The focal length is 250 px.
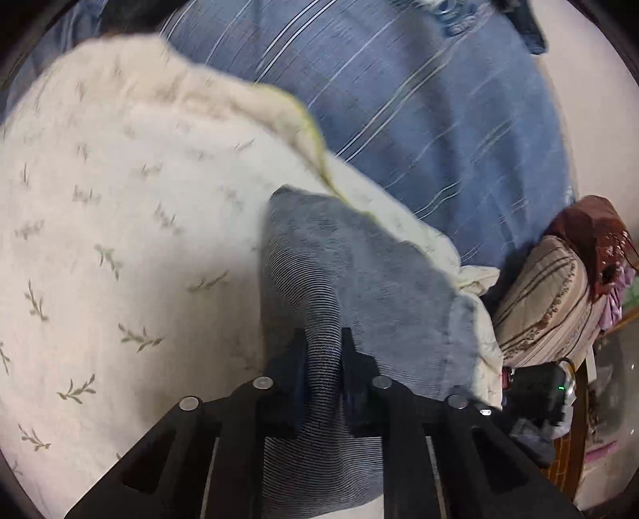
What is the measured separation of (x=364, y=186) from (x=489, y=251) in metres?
0.281

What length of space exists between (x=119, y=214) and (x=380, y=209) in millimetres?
261

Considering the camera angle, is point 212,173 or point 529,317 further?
point 529,317

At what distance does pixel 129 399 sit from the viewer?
7.7 cm

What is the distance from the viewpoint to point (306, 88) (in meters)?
0.193

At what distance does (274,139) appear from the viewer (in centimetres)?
19.7

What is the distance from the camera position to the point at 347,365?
3.25 inches

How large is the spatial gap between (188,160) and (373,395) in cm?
19.0

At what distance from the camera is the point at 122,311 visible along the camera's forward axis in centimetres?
9.2

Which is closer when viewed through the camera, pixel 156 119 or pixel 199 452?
pixel 199 452

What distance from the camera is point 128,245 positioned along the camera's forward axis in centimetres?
10.5

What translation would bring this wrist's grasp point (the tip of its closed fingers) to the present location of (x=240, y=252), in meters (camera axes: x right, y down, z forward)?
(-0.053, -0.047, 0.025)

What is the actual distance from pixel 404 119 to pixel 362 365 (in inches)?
10.16

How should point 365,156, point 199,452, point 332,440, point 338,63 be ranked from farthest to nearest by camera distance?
point 365,156 → point 338,63 → point 332,440 → point 199,452

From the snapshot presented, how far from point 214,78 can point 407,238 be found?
28.9 centimetres

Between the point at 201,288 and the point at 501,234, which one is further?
the point at 501,234

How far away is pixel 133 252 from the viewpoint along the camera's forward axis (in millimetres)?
106

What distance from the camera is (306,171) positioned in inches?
8.58

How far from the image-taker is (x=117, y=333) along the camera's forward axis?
0.086 meters

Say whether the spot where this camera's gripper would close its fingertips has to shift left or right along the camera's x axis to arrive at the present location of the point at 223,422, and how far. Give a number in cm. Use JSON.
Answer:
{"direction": "left", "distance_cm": 2.6}

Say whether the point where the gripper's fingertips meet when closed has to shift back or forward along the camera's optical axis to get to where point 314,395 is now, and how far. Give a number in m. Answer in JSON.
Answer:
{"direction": "back", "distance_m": 0.052}

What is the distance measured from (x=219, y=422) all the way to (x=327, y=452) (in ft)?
0.138

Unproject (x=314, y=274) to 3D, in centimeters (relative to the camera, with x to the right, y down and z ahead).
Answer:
(-0.3, 0.1, 11.4)

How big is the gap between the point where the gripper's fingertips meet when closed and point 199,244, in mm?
89

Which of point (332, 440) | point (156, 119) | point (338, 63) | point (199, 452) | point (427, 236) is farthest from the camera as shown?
point (427, 236)

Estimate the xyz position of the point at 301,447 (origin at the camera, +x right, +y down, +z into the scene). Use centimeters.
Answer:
(-0.7, 6.0, 6.8)

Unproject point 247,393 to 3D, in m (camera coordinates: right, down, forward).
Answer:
(-0.022, 0.036, 0.065)
